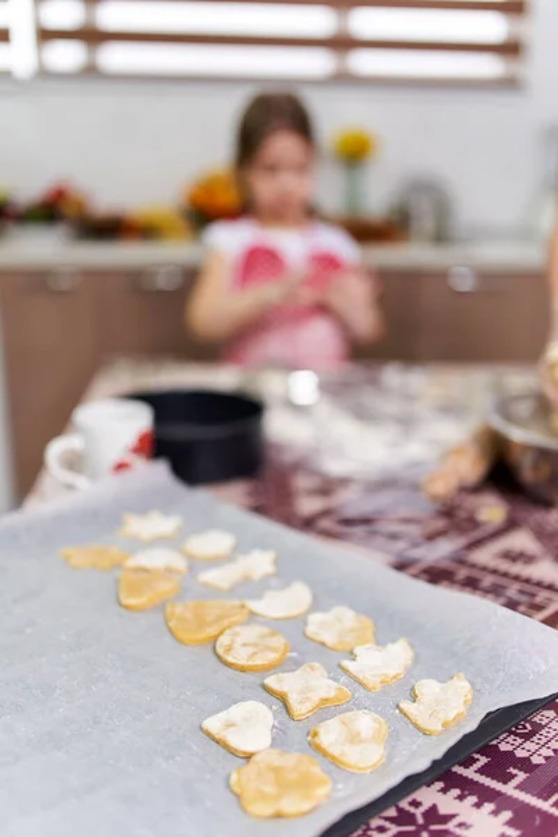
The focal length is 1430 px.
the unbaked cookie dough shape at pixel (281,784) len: 6.3 centimeters.
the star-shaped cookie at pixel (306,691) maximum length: 5.8 centimeters.
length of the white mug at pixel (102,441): 10.1 centimeters.
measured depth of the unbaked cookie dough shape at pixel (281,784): 89.3 centimeters.
